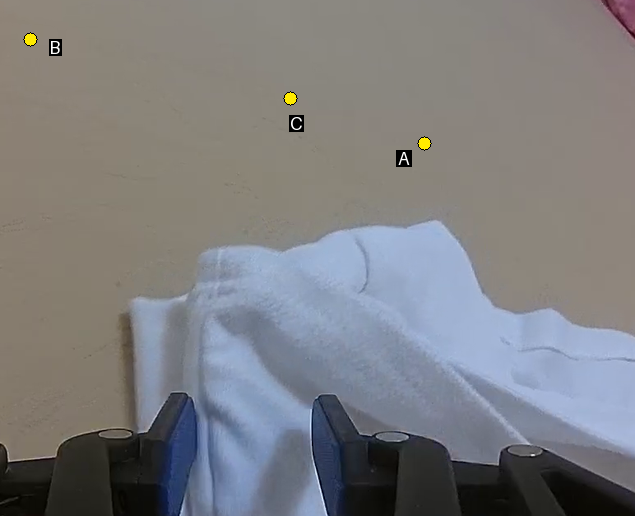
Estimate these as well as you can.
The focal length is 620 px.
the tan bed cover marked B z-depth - 292 mm.
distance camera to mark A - 389 mm.
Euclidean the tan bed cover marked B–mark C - 155 mm.
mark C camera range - 355 mm.
